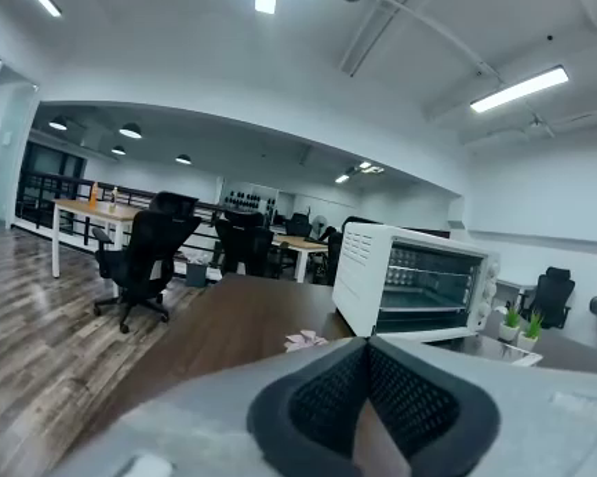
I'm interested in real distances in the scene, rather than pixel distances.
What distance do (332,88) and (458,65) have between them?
1496mm

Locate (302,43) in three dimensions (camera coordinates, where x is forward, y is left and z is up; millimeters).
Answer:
(1907, 95, 2269)

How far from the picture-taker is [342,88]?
7.110 ft

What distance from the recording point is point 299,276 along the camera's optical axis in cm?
248.8

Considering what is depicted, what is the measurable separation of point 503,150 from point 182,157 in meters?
5.309

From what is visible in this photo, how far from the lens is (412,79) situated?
6.194 ft

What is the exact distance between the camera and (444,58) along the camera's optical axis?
1.371 m

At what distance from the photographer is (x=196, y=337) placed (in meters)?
0.345

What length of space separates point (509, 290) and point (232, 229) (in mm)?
3285

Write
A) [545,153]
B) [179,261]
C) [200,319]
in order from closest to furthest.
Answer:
[200,319], [545,153], [179,261]

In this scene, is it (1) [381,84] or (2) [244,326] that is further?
(1) [381,84]

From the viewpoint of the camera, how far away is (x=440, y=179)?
2563 mm

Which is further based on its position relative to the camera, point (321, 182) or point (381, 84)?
point (321, 182)

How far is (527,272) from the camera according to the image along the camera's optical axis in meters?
1.626

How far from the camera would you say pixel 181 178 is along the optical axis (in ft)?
11.930

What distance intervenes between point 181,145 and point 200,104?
5.457 ft

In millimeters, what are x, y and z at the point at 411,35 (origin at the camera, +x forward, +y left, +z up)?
(1284, -957, 2002)

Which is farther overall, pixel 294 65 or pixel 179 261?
pixel 179 261

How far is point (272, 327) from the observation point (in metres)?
0.446

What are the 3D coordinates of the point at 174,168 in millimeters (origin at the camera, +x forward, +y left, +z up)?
(3575, 2280, 1195)

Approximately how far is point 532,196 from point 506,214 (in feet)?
1.509

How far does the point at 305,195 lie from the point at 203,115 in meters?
2.198

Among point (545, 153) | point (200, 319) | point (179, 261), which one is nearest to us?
point (200, 319)
